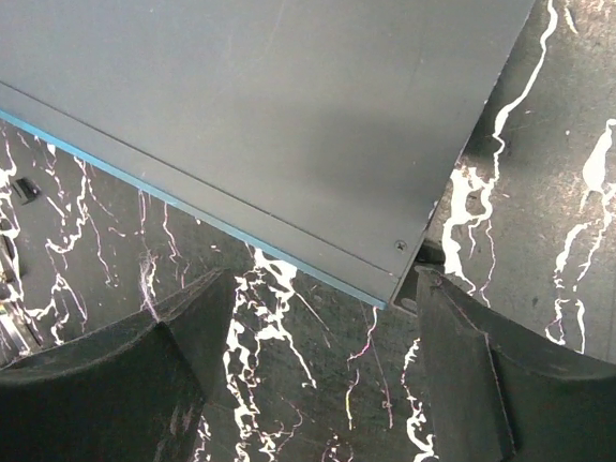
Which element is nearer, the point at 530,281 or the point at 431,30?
the point at 431,30

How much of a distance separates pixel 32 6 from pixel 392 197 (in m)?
0.18

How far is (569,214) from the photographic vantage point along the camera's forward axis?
20.1cm

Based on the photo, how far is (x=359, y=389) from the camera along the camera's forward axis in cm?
29.6

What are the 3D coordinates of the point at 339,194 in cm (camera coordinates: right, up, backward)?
(1.4, 1.5, -19.5)

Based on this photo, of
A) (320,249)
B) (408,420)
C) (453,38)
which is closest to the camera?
(453,38)

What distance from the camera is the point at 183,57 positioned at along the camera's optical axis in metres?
0.20

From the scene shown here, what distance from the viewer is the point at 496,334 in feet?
0.29

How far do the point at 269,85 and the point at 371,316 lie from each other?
0.14 m

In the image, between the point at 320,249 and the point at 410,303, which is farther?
the point at 410,303

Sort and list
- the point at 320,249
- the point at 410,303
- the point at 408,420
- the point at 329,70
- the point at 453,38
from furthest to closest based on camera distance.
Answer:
1. the point at 408,420
2. the point at 410,303
3. the point at 320,249
4. the point at 329,70
5. the point at 453,38

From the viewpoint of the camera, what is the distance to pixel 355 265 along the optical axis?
20.6 cm

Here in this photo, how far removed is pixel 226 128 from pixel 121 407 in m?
0.14

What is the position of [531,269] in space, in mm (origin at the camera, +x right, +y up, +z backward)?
(110, -19, -219)

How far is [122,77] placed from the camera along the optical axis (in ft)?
0.70

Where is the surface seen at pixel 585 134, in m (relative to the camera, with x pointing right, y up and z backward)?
(0.117, 0.041, -0.186)

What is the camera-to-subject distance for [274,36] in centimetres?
17.8

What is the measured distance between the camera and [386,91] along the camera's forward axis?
16.9 centimetres

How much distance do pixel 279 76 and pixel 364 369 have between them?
0.609 feet

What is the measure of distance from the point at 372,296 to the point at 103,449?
5.88 inches

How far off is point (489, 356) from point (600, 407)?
3.1 cm

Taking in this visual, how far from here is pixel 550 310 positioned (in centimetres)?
22.3

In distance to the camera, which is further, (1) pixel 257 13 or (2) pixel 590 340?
(2) pixel 590 340
